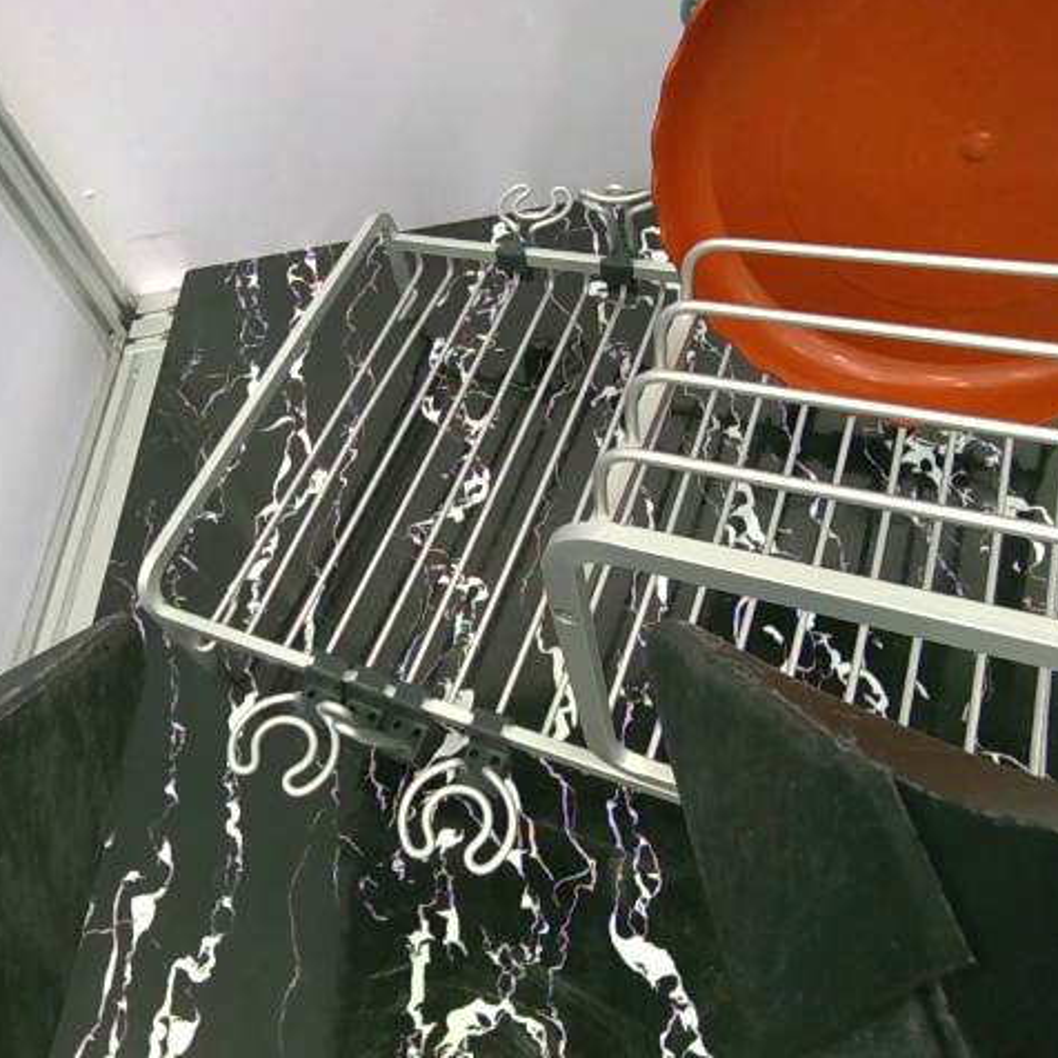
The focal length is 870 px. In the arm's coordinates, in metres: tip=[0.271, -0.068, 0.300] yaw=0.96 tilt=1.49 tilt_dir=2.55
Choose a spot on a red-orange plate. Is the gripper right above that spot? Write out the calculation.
Red-orange plate: pixel (947, 123)
Where the gripper would land: (559, 949)
Gap right in the picture ≈ 0.149 m
Gap up in the picture ≈ 0.164 m
Picture right, in the arm's axes = (cos(yaw), sin(yaw)) = (cos(0.96), sin(0.96)) = (0.574, 0.819)
Picture up, in the arm's axes = (-sin(yaw), cos(yaw)) = (-0.819, 0.574)
Move = gap right × picture right + gap up × picture up = 0.149 × (0.574, 0.819) + 0.164 × (-0.819, 0.574) = (-0.049, 0.216) m
Target = tip + move = (0.271, -0.068) + (-0.049, 0.216) = (0.222, 0.148) m
Length of the move = √((-0.049)² + 0.216²) = 0.221 m
Lined up (within 0.02 m)? 0.221 ≥ 0.02, so no
